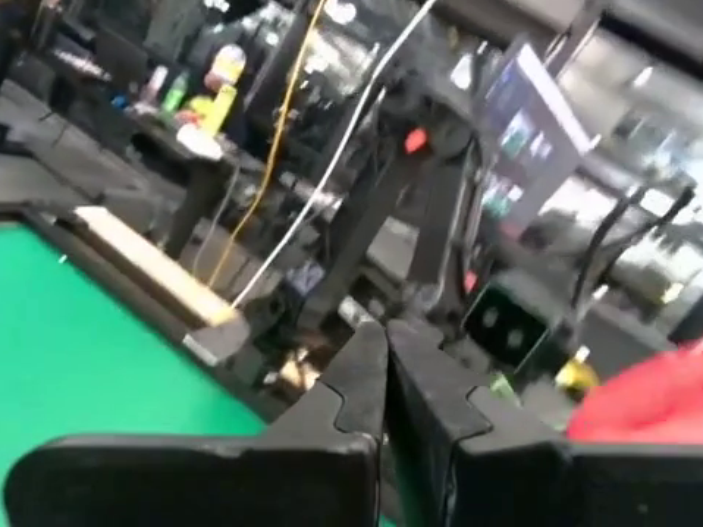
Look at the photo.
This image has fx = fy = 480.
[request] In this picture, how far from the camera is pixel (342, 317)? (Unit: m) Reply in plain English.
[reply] Roughly 0.508 meters.
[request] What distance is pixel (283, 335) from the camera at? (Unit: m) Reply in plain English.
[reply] About 0.511 meters from the camera.
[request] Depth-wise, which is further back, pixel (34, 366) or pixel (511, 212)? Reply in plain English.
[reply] Pixel (511, 212) is further away.
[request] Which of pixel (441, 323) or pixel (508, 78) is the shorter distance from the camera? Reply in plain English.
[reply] Pixel (441, 323) sits closer.
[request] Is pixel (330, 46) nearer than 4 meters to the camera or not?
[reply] yes
